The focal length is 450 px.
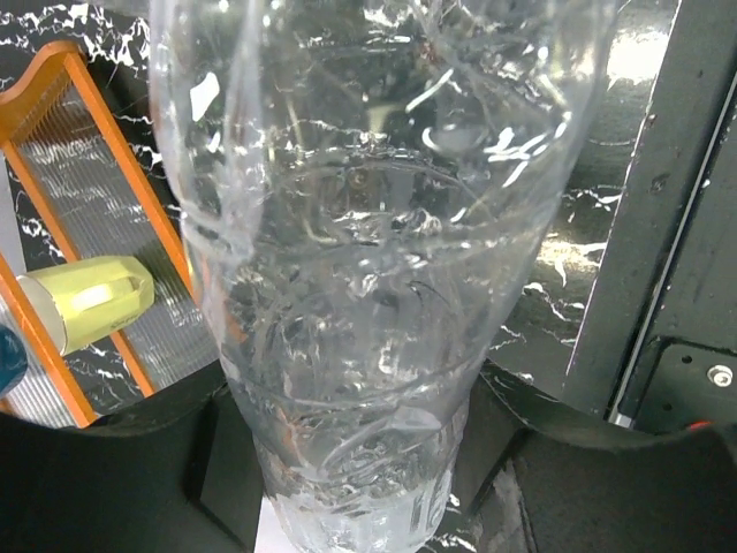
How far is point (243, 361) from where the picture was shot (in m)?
0.095

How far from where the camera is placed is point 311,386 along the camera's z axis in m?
0.094

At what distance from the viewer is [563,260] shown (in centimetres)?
32.8

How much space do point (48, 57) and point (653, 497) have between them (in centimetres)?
56.6

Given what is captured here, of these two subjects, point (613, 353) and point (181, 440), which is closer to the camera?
point (181, 440)

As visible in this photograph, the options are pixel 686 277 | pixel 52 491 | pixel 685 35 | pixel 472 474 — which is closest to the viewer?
pixel 52 491

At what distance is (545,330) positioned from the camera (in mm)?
350

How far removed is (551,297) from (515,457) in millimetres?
285

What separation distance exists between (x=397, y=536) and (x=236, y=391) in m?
0.056

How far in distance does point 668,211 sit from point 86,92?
52.2 centimetres

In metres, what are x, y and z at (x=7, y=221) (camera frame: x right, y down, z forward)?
(-0.490, -0.080, 0.600)

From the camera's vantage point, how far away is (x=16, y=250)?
61.3 centimetres

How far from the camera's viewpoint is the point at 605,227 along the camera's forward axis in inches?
12.20

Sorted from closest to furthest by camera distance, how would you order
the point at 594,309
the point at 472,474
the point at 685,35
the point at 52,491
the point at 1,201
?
the point at 52,491, the point at 472,474, the point at 685,35, the point at 594,309, the point at 1,201

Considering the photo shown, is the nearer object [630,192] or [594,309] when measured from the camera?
[630,192]

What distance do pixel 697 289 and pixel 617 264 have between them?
50mm

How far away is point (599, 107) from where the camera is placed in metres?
0.290

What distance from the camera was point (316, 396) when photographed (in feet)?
0.309

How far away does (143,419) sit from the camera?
0.237 ft

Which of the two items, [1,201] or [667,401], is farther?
[1,201]

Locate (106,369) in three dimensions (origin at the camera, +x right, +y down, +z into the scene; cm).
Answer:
(-36.7, 12.3, 62.0)

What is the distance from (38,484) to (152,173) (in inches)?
19.29

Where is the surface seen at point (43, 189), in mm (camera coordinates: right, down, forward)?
(-406, -113, 551)
